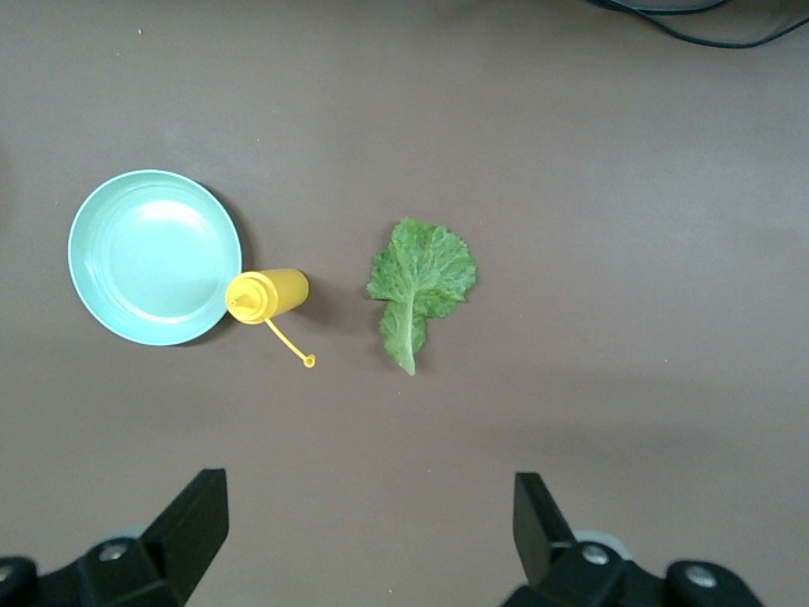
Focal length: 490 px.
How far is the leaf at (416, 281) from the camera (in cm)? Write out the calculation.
True span ≈ 13.7 cm
Edges: (382, 332), (450, 233)
Span in pixels = sqrt((450 - 382)^2 + (332 - 233)^2) = 120 px
Depth = focal length * true span / span in pixels = 490 * 13.7 / 120 = 55.9 cm
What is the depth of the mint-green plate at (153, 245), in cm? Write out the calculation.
True span ≈ 19.8 cm
Edges: (124, 336), (182, 176)
Span in pixels = sqrt((182 - 124)^2 + (336 - 176)^2) = 170 px
Depth = focal length * true span / span in pixels = 490 * 19.8 / 170 = 57.1 cm
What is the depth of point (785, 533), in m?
0.600
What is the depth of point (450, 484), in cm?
60.1
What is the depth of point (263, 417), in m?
0.595
